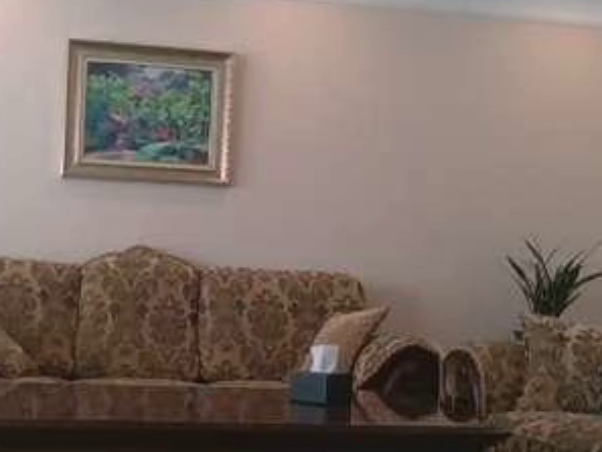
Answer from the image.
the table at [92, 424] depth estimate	1.54 m.
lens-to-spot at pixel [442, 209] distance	4.03 m.
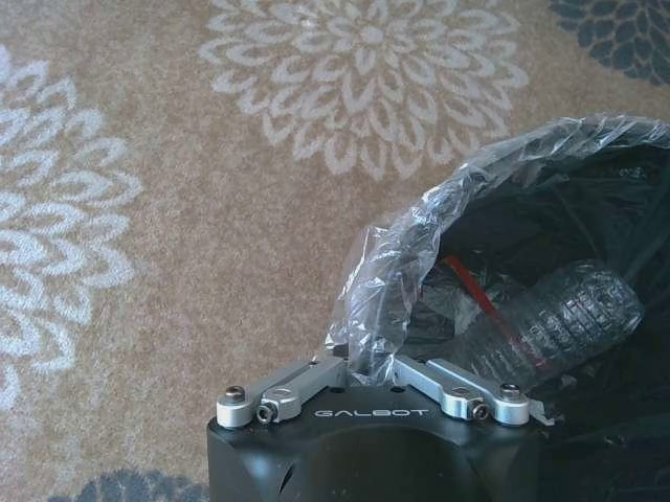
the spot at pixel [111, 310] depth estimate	0.41 m.
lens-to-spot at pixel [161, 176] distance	0.46 m.
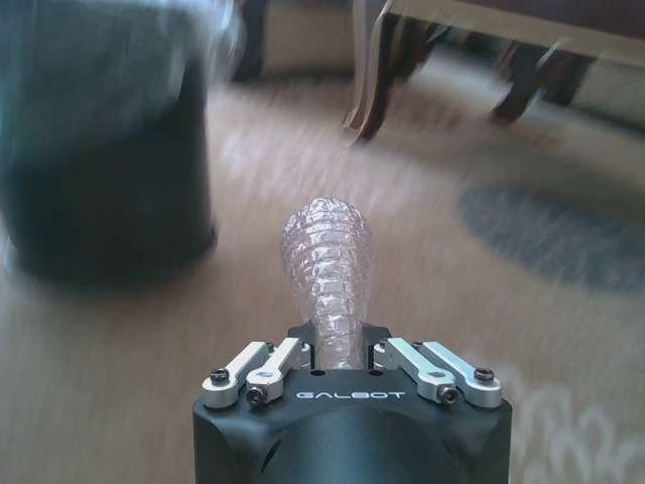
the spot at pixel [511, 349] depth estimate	0.51 m.
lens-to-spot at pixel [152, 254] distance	0.40 m.
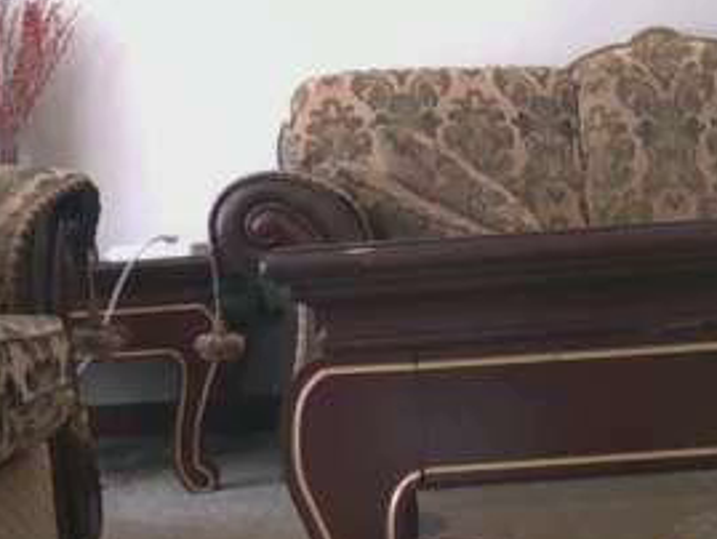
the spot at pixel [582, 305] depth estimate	0.87 m.
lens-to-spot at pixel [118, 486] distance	2.26 m.
